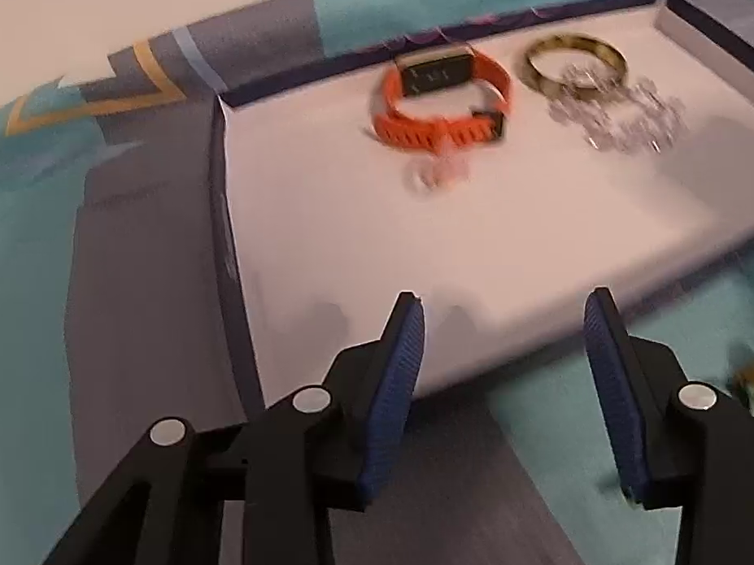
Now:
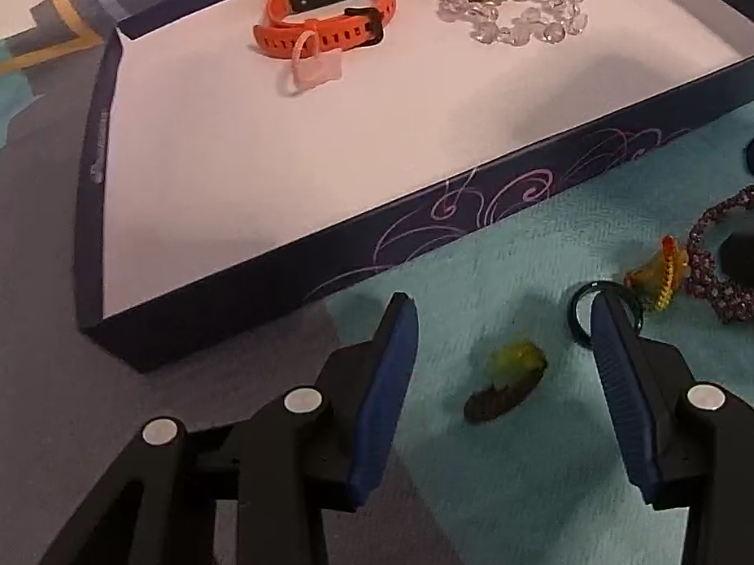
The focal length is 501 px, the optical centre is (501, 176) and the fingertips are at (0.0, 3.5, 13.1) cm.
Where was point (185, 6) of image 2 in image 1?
[289, 81]
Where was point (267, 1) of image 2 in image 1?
[379, 86]
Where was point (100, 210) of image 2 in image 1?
[242, 307]
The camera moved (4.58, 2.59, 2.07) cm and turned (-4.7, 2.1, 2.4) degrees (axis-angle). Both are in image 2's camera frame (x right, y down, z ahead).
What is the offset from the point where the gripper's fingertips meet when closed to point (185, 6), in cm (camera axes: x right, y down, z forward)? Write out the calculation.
Same point in image 1: (289, 81)
Lens distortion: too large to triangulate
Depth by eye ≈ 21.5 cm
Right of the camera ≈ -16.7 cm
Down from the camera ≈ -9.0 cm
From the fingertips = (right, down, depth) - fingertips = (-16.7, -9.0, 21.5) - (0.0, 3.5, 13.1) = (-16.7, -12.5, 8.4) cm
Between the fingers? no
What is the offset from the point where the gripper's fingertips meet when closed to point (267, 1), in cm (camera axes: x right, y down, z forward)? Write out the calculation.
Same point in image 1: (379, 86)
Lens distortion: too large to triangulate
Depth by eye ≈ 21.6 cm
Right of the camera ≈ -11.5 cm
Down from the camera ≈ -8.6 cm
From the fingertips = (right, down, depth) - fingertips = (-11.5, -8.6, 21.6) - (0.0, 3.5, 13.1) = (-11.5, -12.1, 8.5) cm
Between the fingers? no
